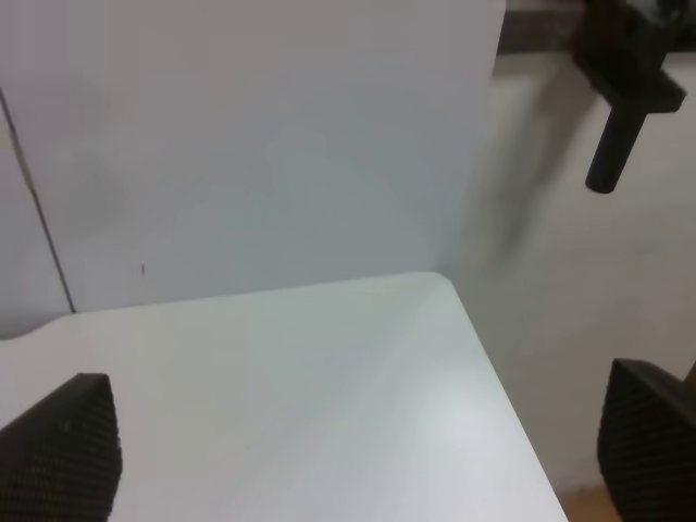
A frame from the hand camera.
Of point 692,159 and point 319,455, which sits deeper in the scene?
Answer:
The farther one is point 692,159.
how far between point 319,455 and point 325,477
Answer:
They're about 2.1 centimetres apart.
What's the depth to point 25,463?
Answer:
It's 8.5 centimetres away.
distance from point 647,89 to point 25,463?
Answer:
About 57.4 centimetres.
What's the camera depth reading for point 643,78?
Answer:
Close to 55.2 centimetres.
